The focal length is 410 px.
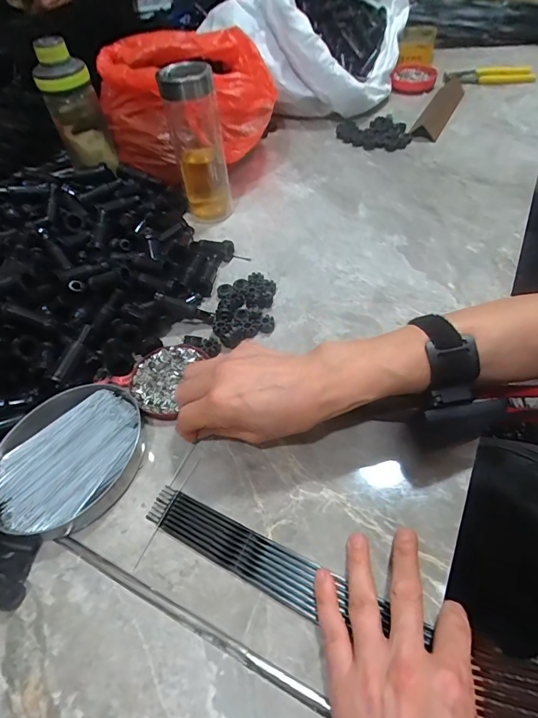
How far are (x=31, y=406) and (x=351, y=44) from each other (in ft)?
2.688

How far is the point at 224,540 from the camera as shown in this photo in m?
0.317

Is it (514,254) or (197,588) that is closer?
(197,588)

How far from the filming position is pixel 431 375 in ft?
1.027

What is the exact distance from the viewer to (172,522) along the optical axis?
1.074 ft

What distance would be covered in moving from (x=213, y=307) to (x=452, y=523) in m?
0.310

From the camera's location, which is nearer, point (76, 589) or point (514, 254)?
point (76, 589)

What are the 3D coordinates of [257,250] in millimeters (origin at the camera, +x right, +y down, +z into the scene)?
(-15, -140, 537)

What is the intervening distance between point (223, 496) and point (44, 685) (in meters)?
0.163

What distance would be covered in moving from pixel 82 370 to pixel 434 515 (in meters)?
0.334

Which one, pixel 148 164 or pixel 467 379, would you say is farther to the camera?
pixel 148 164

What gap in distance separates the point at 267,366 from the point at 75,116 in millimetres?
515

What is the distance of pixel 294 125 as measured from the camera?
73.3cm

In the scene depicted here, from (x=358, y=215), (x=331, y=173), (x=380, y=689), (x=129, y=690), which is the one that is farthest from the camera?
(x=331, y=173)

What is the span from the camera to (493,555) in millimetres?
460

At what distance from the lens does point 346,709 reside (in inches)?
9.22

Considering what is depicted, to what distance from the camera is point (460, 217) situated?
544 mm

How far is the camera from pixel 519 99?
2.383 ft

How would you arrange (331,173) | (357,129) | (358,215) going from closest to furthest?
(358,215)
(331,173)
(357,129)

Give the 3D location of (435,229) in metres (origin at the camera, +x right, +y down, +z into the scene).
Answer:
(0.214, -0.166, 0.532)

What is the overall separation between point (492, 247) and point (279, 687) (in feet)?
1.627

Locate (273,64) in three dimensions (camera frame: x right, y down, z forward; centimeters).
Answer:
(0.7, -49.1, 69.2)

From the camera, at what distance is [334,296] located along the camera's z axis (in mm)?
471
